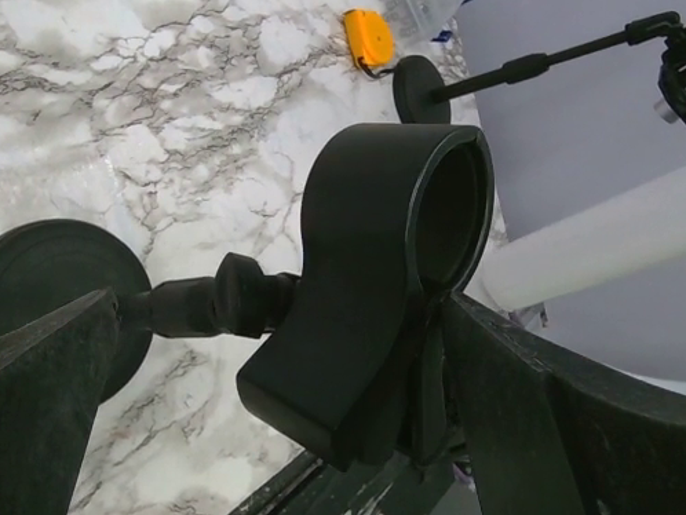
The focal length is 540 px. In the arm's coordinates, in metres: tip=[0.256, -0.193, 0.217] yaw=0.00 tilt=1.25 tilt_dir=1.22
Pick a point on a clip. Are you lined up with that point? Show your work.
Clip: pixel (386, 259)
Spot straight below the gripper: (227, 310)
Gap right in the image ≈ 0.012 m
Gap up in the image ≈ 0.011 m
Image right, in the arm's axes = (cos(yaw), sin(yaw)) = (cos(0.00), sin(0.00)) = (1.000, 0.000)
Image up, in the arm's axes = (-sin(yaw), cos(yaw)) = (0.000, 1.000)
Move = gap right * image right + gap up * image up = 0.012 * (1.000, 0.000) + 0.011 * (0.000, 1.000) = (0.012, 0.011) m
Target = tip + move = (0.256, -0.193) + (0.012, 0.011) = (0.268, -0.182) m
Length of the move = sqrt(0.012^2 + 0.011^2) = 0.016 m
Lined up (within 0.02 m)? 0.016 < 0.02, so yes
